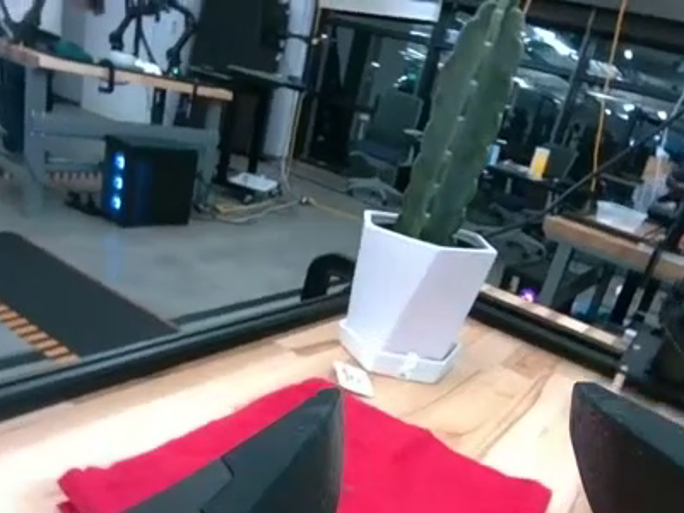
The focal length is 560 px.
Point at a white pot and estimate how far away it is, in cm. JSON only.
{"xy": [419, 279], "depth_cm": 51.5}
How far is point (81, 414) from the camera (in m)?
0.38
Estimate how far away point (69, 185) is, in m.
3.28
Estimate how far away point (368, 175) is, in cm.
530.6
